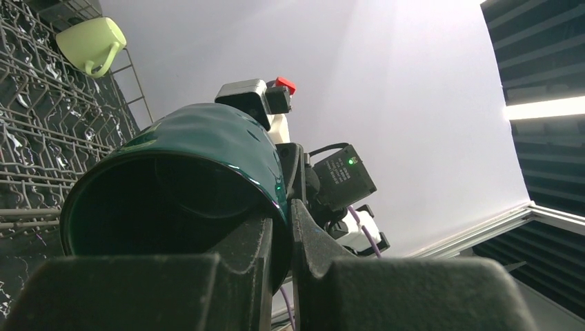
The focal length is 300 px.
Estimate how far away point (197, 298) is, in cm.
3.2
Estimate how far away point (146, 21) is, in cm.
78.2
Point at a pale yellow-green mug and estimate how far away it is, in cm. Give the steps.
Pixel: (90, 43)
Opposite edges: (71, 63), (113, 22)
Size in pixels = √((113 − 71)² + (63 − 22)²) = 59 px
Physical size ≈ 11.6 cm
Depth = focal length × physical size ÷ size in pixels = 300 × 11.6 ÷ 59 = 59.0 cm
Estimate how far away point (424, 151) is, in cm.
82.7
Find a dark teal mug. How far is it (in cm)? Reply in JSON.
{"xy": [163, 198], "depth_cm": 16.4}
